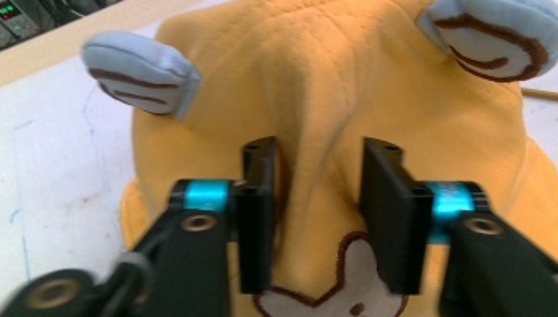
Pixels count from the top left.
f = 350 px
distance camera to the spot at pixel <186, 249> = 6.1 cm
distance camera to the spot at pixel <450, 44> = 10.3 cm
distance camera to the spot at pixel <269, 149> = 8.7 cm
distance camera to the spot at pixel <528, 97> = 20.5 cm
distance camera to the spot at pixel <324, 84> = 7.5 cm
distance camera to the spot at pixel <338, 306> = 9.7 cm
